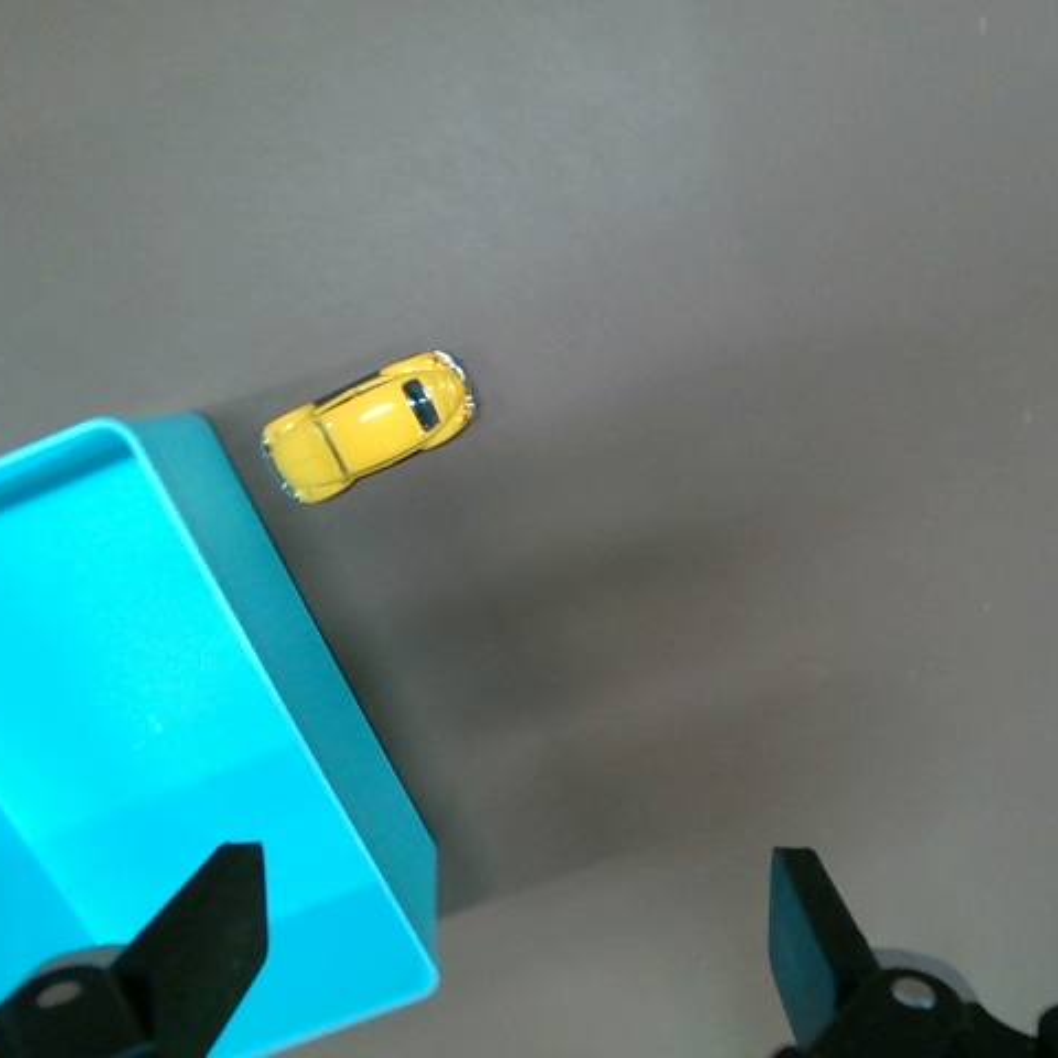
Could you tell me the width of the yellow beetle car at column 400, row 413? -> Around 1.7 in across.
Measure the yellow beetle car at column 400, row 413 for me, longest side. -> close to 4.2 in
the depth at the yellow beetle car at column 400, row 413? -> The camera is 16.2 in from the yellow beetle car at column 400, row 413.
